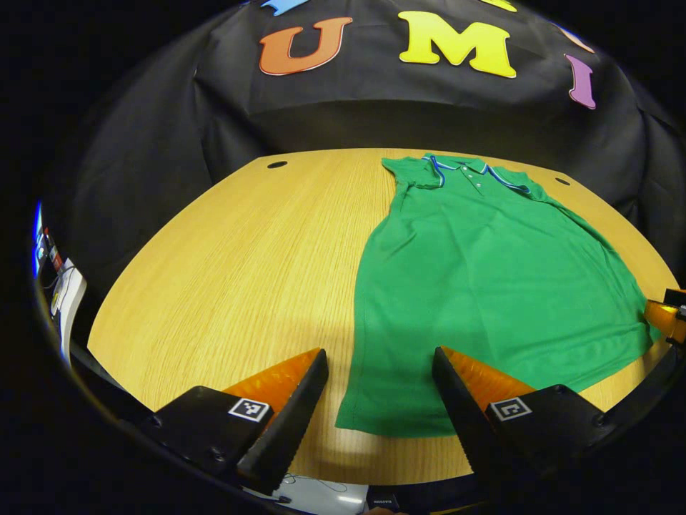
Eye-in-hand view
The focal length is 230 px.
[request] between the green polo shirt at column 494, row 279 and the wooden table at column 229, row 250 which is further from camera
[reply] the wooden table
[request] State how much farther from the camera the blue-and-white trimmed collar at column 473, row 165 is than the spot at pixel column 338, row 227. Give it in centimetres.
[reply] approx. 12.6 cm
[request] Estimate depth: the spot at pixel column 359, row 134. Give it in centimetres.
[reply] approx. 56.0 cm
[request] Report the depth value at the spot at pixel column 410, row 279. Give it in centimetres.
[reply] approx. 19.6 cm
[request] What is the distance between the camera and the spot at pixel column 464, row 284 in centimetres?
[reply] approx. 18.2 cm
